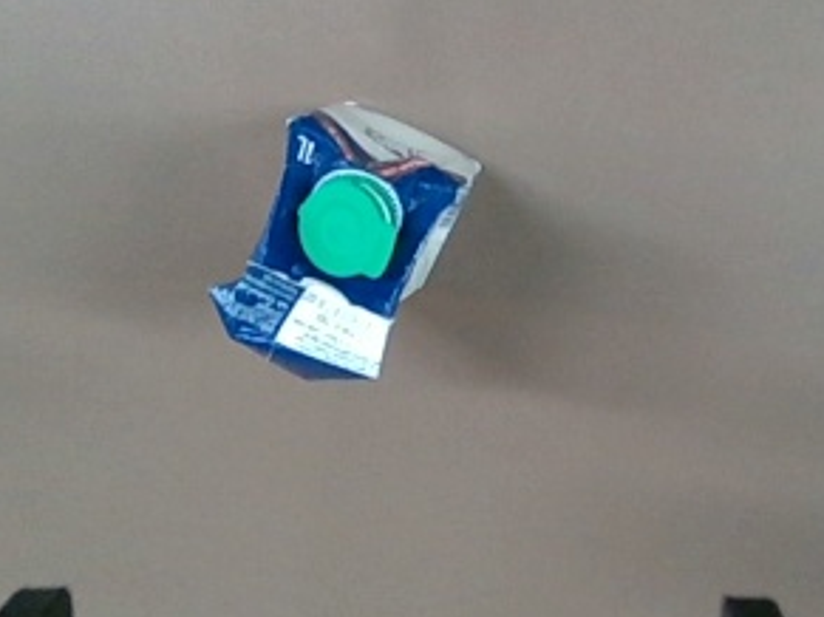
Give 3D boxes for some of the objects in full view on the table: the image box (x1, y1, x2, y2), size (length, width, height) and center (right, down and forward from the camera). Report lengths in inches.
blue carton: [210, 102, 481, 379], [3.2, 2.5, 8.1], [-0.6, -1.4, 17.6] in

